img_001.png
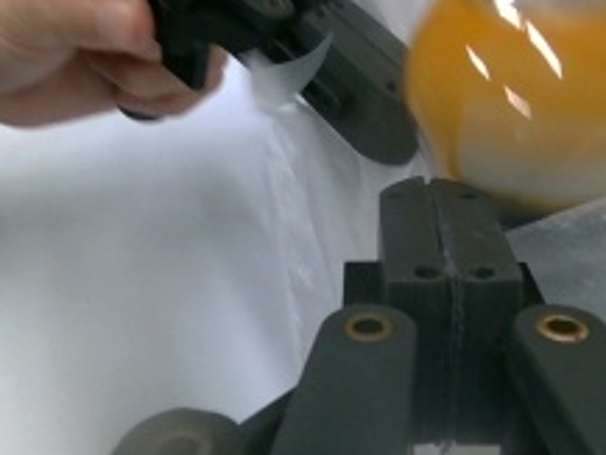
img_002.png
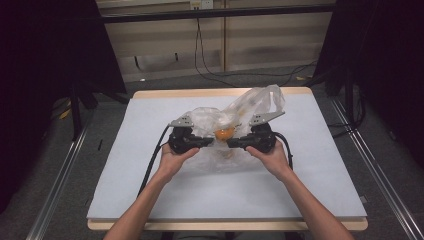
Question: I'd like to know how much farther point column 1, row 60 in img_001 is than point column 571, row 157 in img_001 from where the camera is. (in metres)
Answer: Roughly 0.130 metres farther from the camera.

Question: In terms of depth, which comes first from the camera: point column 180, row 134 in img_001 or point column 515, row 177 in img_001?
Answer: It's point column 515, row 177 in img_001.

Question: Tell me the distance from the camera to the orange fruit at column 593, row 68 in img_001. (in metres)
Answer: 0.071 metres or so.

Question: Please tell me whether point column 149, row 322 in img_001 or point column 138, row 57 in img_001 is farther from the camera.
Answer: I think point column 149, row 322 in img_001.

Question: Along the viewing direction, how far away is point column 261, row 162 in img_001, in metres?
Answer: Estimated at 0.309 metres.

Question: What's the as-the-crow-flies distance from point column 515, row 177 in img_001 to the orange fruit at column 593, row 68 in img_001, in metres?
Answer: Around 0.020 metres, point to point.

